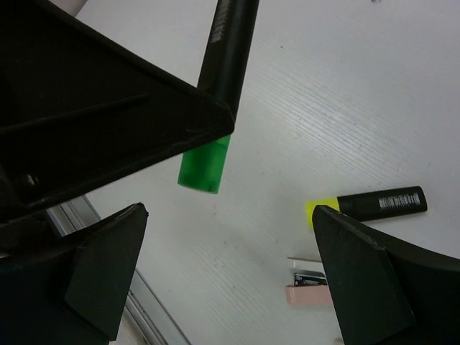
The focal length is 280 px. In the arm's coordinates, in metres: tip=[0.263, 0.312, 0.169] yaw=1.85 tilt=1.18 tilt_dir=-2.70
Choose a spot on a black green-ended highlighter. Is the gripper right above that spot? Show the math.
Black green-ended highlighter: at (221, 79)
Where the gripper would land: (289, 233)
Offset right in the image ~ 0.015 m (measured parallel to the ground, though from here the point appears left of the landing spot)
Offset up in the image ~ 0.049 m
Image right, in the arm's axes = (cos(yaw), sin(yaw)) = (cos(1.85), sin(1.85)) = (-0.276, 0.961)
Image up, in the arm's axes = (-sin(yaw), cos(yaw)) = (-0.961, -0.276)
Move = offset right * image right + offset up * image up = 0.015 * (-0.276, 0.961) + 0.049 * (-0.961, -0.276) = (-0.051, 0.001) m
Goal = tip + move = (0.263, 0.312) + (-0.051, 0.001) = (0.212, 0.313) m
Length of the move = sqrt((-0.051)**2 + 0.001**2) = 0.051 m
Lined up (within 0.02 m)? 0.051 >= 0.02, so no
